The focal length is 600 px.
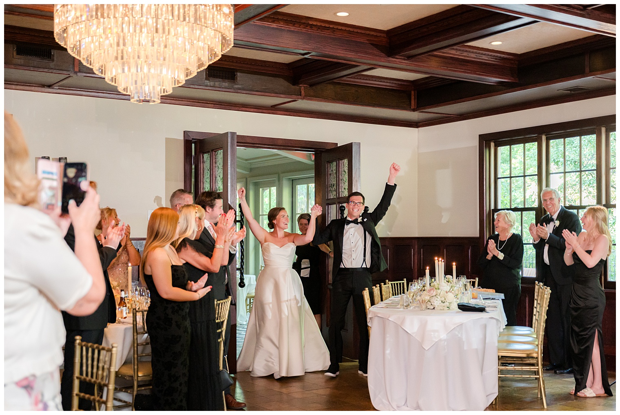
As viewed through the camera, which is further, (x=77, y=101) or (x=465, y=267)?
(x=465, y=267)

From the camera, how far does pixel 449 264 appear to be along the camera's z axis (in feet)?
26.7

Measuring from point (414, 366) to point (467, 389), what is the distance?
1.40 ft

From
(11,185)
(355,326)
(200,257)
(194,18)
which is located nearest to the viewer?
(11,185)

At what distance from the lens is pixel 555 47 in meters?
5.89

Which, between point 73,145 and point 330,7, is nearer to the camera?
point 330,7

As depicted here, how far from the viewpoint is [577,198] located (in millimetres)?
6875

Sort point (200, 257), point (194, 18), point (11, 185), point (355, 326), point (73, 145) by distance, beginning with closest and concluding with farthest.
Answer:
1. point (11, 185)
2. point (194, 18)
3. point (200, 257)
4. point (73, 145)
5. point (355, 326)

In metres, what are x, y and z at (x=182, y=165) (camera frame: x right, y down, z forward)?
(-1.44, -0.48, 6.82)

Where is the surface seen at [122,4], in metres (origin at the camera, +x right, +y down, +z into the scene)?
(-1.04, -1.13, 3.37)

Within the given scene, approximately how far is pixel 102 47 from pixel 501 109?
17.9 ft

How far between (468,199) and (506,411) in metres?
3.53

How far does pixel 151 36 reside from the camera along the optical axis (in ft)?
11.3

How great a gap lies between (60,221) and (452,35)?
12.3ft

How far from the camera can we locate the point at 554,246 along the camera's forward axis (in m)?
6.46

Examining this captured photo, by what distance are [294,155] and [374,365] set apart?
6.09 m

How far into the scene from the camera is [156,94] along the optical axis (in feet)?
12.5

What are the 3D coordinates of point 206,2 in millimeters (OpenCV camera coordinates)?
(-596, -1181, 3484)

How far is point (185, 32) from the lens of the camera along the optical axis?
3.50m

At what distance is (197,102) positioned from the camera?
22.4 feet

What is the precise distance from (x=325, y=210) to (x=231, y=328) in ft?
6.42

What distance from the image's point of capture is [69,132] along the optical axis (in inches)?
243
